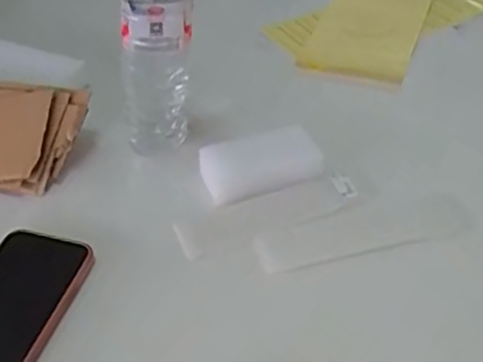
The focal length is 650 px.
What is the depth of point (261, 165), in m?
0.54
